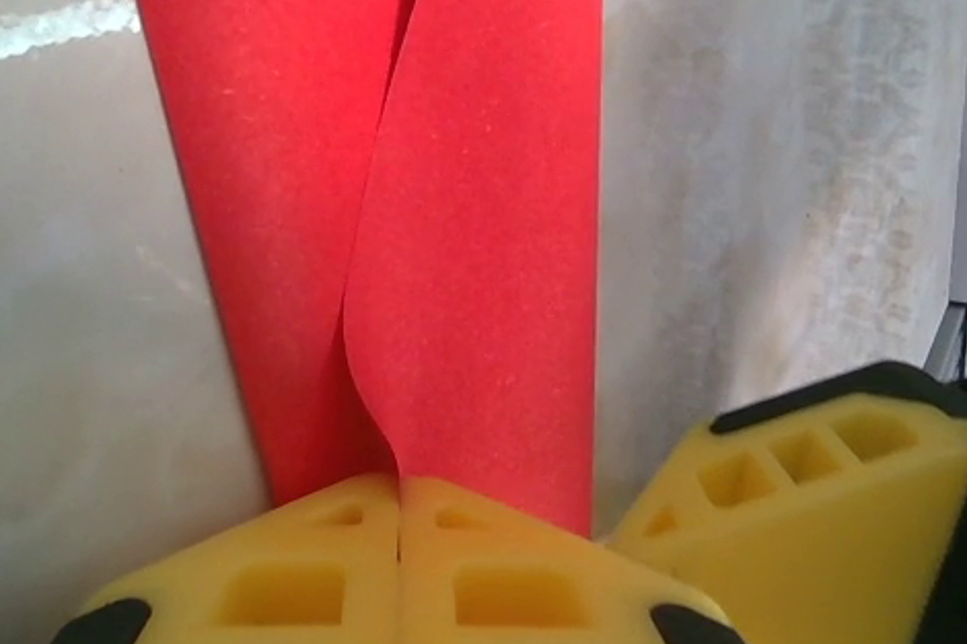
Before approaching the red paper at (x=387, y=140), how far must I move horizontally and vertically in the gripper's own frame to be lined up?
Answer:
left by 0.2 cm, then up by 4.0 cm
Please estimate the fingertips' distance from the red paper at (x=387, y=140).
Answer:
4.3 cm
